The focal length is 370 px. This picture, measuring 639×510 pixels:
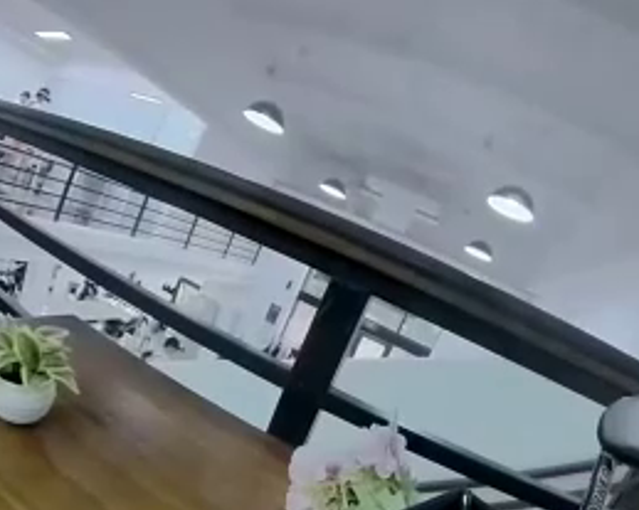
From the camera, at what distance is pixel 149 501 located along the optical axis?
25.2 cm

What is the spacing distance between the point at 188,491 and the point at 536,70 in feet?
13.481

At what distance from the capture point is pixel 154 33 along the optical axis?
400.1 centimetres

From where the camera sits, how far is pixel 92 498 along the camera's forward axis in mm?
231

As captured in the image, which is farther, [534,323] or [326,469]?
[534,323]

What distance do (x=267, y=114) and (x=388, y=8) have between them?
74.82 inches

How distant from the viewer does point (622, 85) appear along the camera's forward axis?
2.616 m

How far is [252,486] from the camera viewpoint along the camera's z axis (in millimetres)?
319

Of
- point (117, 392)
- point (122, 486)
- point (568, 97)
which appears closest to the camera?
point (122, 486)

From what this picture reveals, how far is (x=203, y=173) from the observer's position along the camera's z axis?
0.579 meters

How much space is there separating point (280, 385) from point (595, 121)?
13.568ft

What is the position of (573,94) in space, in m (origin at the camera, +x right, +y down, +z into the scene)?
(2.341, -1.699, 3.089)

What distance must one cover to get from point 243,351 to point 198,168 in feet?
0.927

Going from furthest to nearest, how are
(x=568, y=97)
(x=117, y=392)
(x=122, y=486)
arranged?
1. (x=568, y=97)
2. (x=117, y=392)
3. (x=122, y=486)

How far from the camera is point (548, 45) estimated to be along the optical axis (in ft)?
9.350

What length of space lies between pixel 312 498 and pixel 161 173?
528mm

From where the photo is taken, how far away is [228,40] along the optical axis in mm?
4411

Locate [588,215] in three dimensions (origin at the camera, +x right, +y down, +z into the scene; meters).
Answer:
(3.219, -0.639, 3.885)

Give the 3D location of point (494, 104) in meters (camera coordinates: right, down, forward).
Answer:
(1.836, -1.746, 3.825)

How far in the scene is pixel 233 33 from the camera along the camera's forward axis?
434.6cm

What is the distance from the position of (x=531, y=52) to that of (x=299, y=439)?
3.868m

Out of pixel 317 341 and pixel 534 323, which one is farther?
pixel 317 341
